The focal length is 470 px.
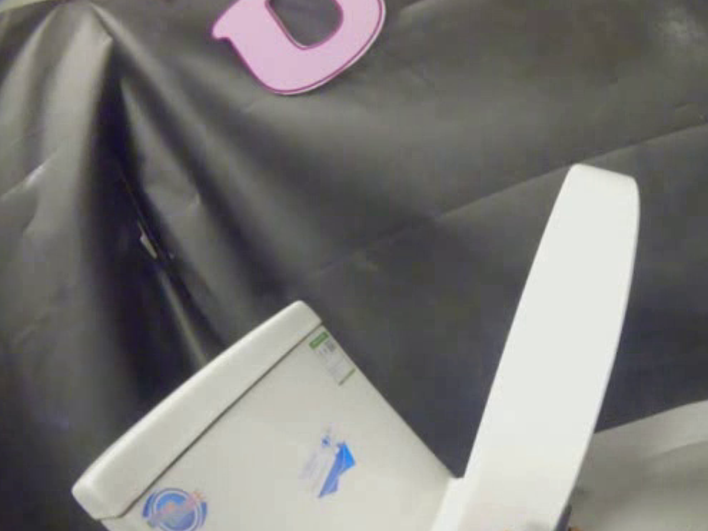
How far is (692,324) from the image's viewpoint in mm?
559

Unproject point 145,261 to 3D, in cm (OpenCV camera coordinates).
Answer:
(-39.7, -3.1, 81.7)

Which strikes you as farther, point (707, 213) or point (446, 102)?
point (446, 102)

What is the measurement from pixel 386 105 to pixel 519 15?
0.254 meters

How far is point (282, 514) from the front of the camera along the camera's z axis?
361 mm

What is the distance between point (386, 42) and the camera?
68.3 centimetres

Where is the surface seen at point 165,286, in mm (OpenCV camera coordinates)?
(-352, 24, 816)

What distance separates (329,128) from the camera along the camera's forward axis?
2.513ft

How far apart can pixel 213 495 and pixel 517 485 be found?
306 mm

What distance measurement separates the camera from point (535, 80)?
1.957ft

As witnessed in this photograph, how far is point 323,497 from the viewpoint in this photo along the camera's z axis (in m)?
0.401

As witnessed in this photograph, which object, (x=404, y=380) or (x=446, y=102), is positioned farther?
(x=404, y=380)

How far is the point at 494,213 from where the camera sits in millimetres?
672

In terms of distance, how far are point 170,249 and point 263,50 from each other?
43.4 centimetres

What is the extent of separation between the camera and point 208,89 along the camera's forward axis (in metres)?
0.849

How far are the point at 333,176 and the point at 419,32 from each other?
300 millimetres

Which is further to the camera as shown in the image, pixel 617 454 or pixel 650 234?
pixel 650 234

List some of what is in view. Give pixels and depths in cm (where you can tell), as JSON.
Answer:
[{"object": "tank", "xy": [255, 471], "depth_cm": 37.4}, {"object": "raised toilet lid", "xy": [555, 357]}]
